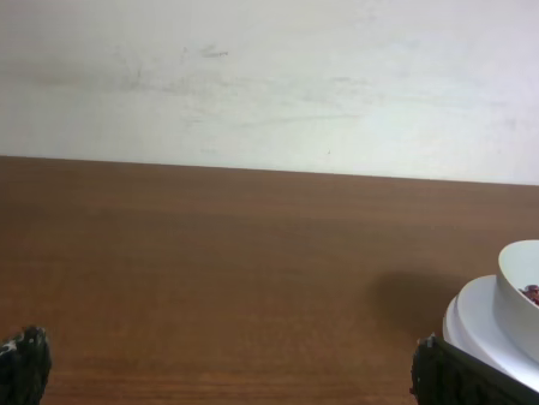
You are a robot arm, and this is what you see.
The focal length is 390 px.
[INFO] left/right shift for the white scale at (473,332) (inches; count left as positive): -7
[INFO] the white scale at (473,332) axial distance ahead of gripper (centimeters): 15
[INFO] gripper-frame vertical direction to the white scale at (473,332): down
